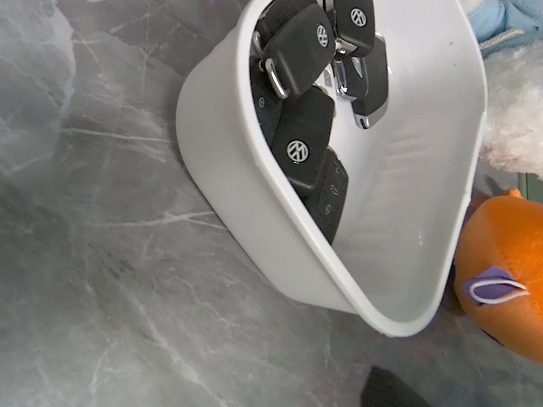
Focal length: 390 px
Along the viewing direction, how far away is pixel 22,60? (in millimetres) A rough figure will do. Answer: approximately 139 mm
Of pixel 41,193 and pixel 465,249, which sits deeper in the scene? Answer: pixel 465,249
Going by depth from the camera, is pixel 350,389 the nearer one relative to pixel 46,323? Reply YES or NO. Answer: NO
